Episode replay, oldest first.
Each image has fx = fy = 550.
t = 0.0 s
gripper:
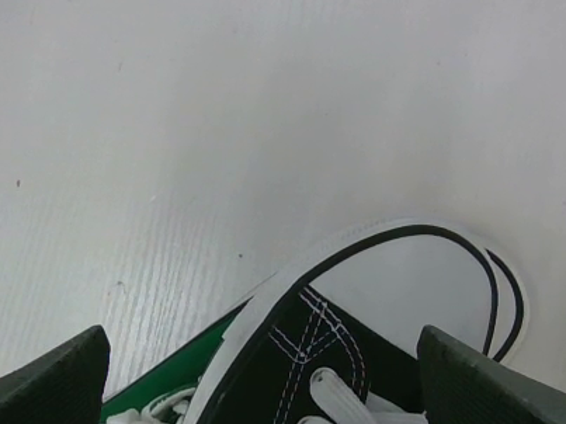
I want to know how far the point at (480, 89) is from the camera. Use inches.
11.4
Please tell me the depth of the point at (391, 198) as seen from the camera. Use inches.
11.2
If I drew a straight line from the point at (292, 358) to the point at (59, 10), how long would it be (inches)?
10.0
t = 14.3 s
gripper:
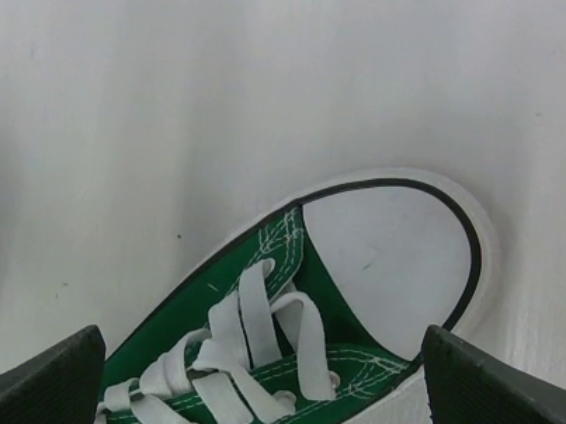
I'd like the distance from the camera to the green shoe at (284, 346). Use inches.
7.7
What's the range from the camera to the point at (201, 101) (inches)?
10.4
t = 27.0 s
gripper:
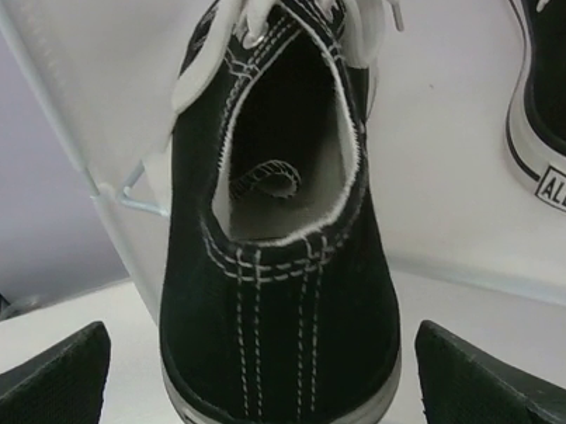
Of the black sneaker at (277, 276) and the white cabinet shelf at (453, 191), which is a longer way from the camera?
white cabinet shelf
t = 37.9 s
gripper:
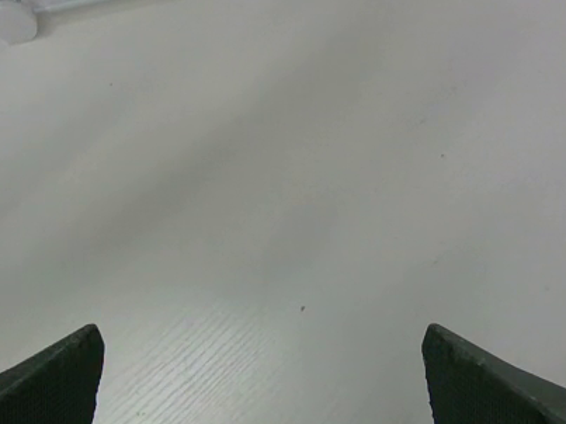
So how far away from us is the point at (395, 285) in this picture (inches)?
13.4
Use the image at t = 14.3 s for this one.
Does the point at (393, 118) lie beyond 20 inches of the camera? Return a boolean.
false
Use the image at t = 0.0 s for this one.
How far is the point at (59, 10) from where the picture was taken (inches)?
12.7
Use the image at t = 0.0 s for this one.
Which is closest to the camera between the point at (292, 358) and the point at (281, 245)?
point at (292, 358)
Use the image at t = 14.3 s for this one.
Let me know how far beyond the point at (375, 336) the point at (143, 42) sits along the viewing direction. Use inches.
3.3
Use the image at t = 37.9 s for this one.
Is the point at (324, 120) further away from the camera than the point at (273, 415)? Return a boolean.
true
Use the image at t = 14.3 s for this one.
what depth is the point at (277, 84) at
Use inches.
10.0
